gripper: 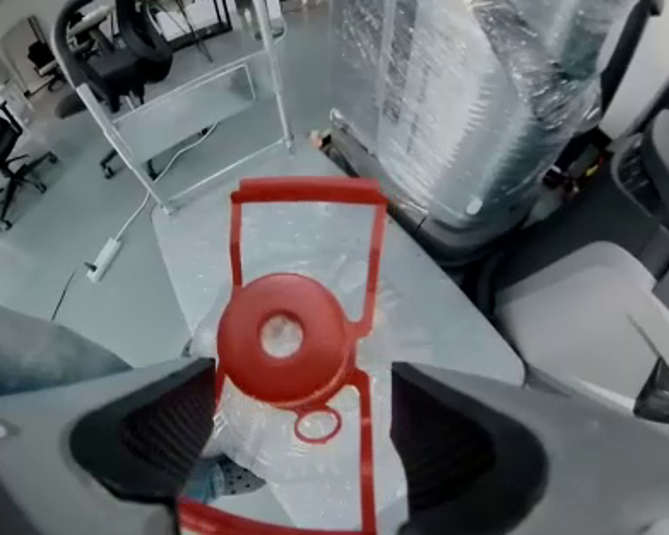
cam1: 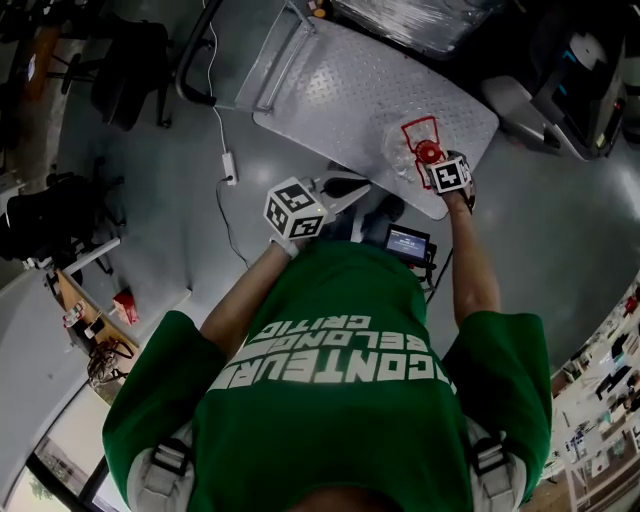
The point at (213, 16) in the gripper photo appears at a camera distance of 1639 millimetres.
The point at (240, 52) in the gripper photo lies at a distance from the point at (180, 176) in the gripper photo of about 1114 millimetres.
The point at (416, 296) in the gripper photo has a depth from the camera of 657 millimetres.
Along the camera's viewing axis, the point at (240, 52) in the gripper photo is 1315 millimetres out.
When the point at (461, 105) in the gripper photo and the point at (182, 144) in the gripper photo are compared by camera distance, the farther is the point at (182, 144) in the gripper photo.
